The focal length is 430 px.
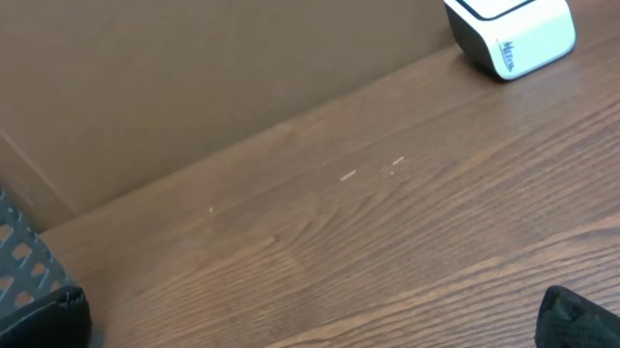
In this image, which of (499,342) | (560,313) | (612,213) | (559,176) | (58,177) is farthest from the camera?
(58,177)

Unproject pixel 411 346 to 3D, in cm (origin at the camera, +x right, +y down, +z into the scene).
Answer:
(6.3, 10.6, 26.5)

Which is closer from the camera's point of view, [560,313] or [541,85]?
[560,313]

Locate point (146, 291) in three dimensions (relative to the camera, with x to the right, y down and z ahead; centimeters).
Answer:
(-16.7, 12.0, 43.5)

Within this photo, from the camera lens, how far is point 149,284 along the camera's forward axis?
44.3cm

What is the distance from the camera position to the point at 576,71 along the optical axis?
0.416 meters

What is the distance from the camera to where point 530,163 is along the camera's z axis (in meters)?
0.343

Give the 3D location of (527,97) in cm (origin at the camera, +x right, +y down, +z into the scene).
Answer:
(21.6, -7.6, 41.6)

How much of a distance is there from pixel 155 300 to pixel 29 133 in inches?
15.91

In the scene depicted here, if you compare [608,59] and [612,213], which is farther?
[608,59]

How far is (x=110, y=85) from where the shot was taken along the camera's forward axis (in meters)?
0.608

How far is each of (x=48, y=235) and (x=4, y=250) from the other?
416mm

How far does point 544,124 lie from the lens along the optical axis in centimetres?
37.4

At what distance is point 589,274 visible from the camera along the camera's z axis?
0.824ft

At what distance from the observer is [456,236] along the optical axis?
1.043 ft

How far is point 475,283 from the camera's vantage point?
279 millimetres

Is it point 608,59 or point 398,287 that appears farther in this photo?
point 608,59

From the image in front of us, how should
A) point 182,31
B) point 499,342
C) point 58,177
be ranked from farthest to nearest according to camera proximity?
point 58,177 > point 182,31 > point 499,342

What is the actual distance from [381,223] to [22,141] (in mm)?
586

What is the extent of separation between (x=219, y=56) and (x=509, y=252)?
46.0 centimetres

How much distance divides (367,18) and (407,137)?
8.58 inches

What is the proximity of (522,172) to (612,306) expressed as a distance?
13.1cm

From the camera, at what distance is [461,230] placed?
321 mm
